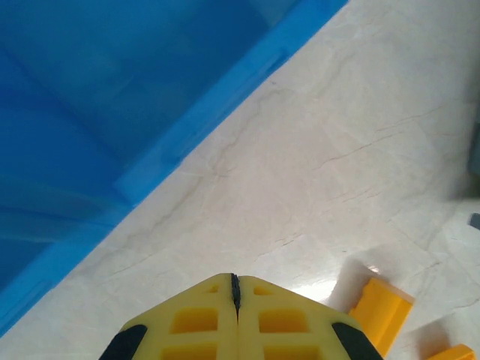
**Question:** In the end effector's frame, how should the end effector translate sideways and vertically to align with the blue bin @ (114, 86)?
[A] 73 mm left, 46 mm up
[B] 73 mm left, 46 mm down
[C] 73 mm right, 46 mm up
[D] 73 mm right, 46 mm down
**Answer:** A

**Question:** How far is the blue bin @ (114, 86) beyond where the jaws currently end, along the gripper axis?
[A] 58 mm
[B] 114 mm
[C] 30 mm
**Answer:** B

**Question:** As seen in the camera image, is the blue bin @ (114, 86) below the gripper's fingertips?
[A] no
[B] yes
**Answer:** A

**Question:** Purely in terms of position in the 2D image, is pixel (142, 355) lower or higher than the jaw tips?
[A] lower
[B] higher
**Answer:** A

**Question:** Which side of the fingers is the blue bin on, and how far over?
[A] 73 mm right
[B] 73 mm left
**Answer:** B

